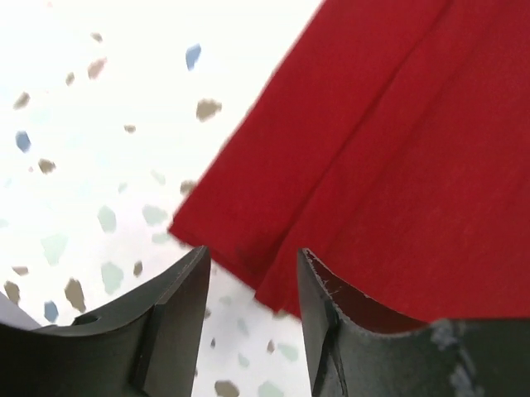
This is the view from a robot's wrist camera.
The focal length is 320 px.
Estimate the camera's range to the red cloth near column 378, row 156.
=> 21.2 cm
Relative to my fingertips, how far to the side is the red cloth?
=> 8.0 cm right
